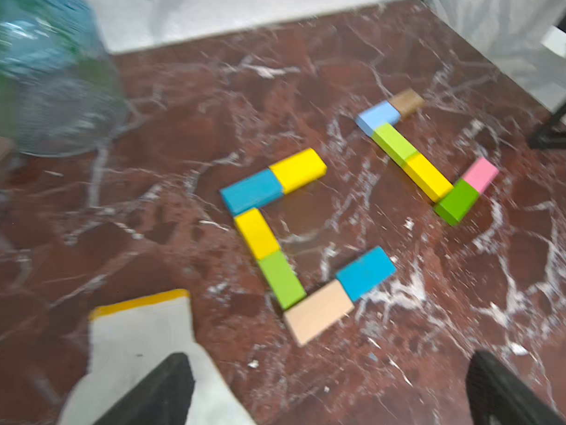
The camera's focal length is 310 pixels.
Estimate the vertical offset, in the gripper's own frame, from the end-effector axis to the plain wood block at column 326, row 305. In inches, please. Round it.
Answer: down: 5 inches
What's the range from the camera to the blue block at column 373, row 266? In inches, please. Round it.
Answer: 13 inches
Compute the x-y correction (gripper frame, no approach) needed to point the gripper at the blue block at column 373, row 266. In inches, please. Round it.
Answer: right: 2 inches / down: 5 inches
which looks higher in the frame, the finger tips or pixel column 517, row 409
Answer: the finger tips
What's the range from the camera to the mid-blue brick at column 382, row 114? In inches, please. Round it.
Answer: 18 inches
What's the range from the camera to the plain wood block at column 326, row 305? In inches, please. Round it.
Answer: 11 inches
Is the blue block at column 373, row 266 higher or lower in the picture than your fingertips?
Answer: higher
